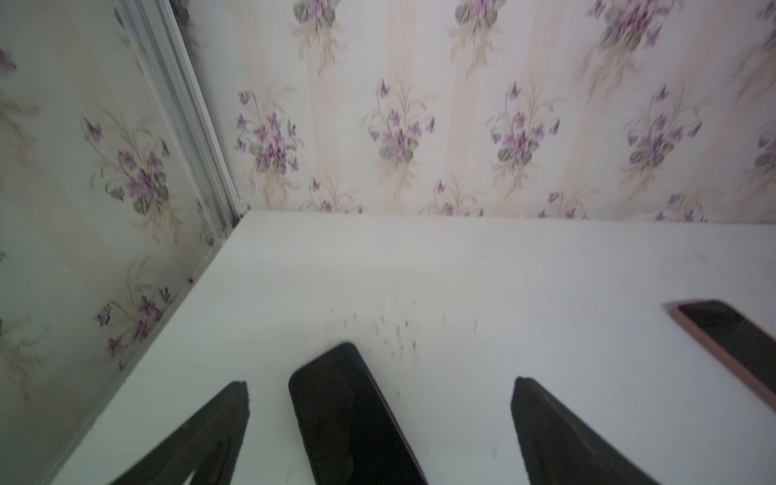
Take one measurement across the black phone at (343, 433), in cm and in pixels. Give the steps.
Actual size ~ 7.6 cm
Edges: (307, 453), (389, 410)
Apparent size = sqrt((389 - 307)**2 + (453 - 410)**2) = 93 px
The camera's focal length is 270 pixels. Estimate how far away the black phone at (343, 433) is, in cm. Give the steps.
Distance = focal length * actual size / apparent size = 270 * 7.6 / 93 = 22.1 cm
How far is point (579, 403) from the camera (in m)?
0.26
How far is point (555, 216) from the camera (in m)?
0.54
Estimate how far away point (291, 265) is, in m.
0.41
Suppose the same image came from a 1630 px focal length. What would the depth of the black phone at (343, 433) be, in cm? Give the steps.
Distance = focal length * actual size / apparent size = 1630 * 7.6 / 93 = 133.2 cm
